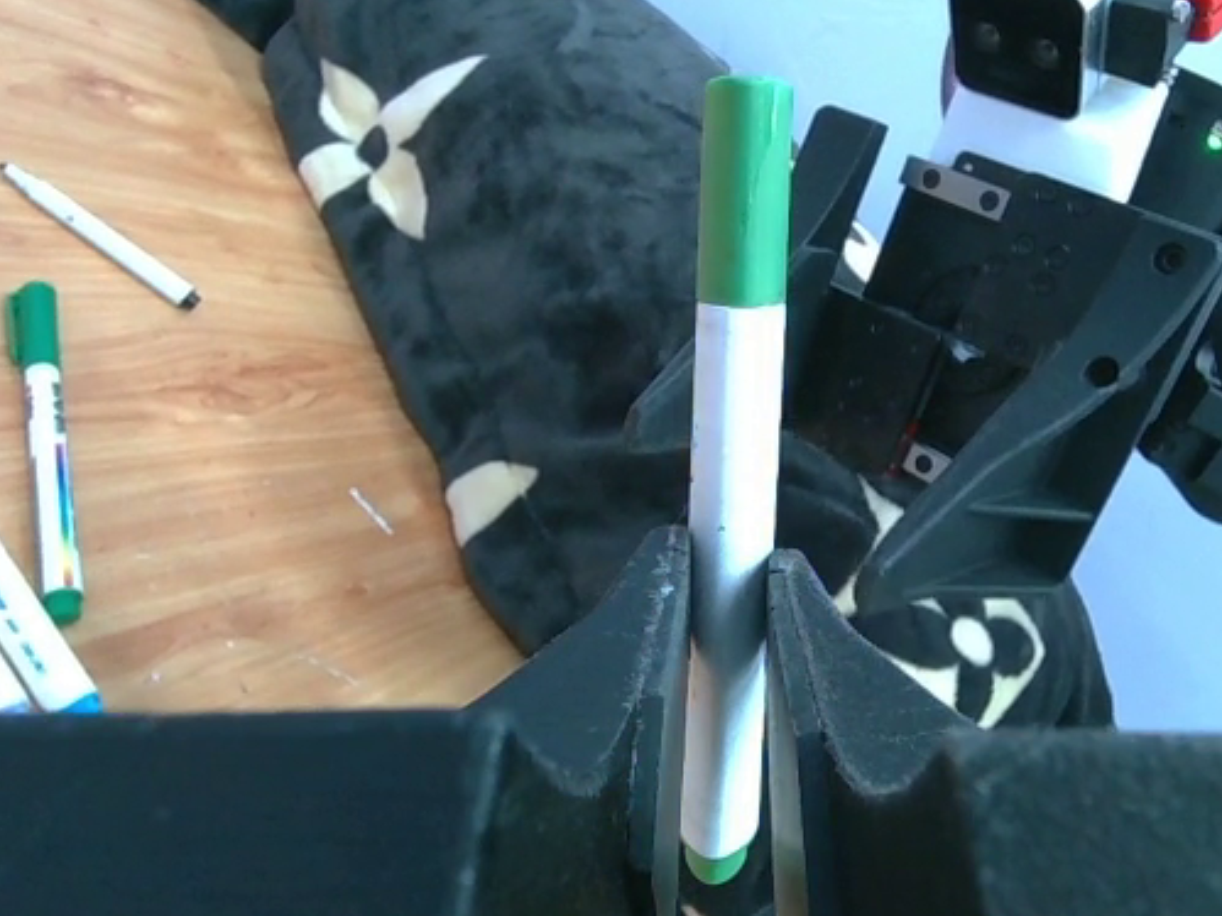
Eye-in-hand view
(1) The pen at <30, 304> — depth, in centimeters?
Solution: The depth is 33.6 cm.
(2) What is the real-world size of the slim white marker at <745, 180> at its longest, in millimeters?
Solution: 121 mm or so.
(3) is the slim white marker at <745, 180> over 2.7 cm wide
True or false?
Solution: False.
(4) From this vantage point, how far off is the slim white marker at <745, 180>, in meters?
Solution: Estimated at 0.127 m.
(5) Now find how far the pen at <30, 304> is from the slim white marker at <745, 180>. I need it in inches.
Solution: Approximately 12.9 in.
